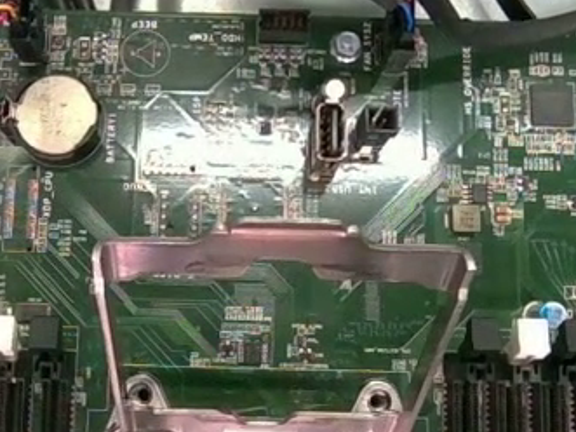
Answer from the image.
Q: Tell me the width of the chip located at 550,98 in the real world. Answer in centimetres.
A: 1.1 cm
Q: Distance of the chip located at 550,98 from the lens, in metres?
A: 0.172 m
